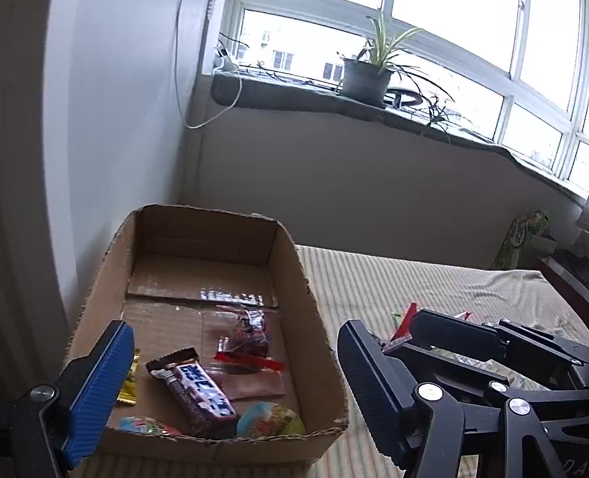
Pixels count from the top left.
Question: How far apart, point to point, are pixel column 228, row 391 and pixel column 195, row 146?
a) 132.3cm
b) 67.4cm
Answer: b

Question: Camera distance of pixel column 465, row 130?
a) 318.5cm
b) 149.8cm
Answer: b

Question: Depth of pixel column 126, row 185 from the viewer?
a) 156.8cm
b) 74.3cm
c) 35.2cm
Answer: c

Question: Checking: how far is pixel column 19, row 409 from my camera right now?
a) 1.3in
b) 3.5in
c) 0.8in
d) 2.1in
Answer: d

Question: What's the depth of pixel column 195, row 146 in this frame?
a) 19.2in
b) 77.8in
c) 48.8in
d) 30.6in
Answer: d

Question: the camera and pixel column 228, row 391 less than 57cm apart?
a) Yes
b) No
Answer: a

